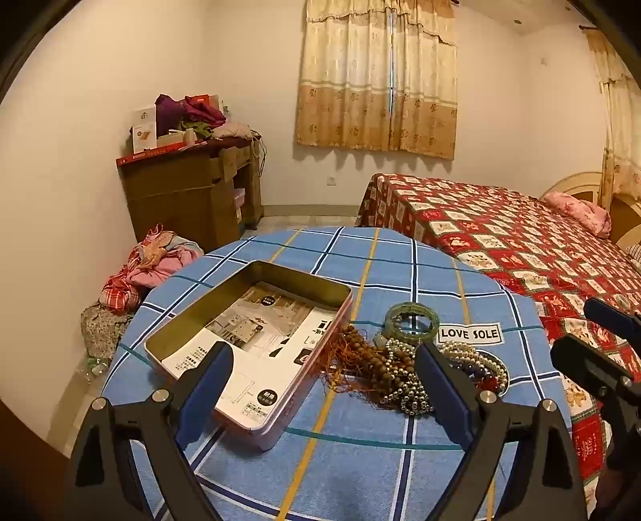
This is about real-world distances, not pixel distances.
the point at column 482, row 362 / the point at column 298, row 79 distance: 230 centimeters.
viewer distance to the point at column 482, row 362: 22 centimeters.
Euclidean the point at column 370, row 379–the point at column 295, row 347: 9 centimeters.
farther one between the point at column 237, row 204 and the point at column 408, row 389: The point at column 237, row 204.
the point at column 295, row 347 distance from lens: 26 centimeters.
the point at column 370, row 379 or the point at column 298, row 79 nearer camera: The point at column 370, row 379.
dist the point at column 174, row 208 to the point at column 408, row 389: 130 centimeters.
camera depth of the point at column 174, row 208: 108 centimeters.
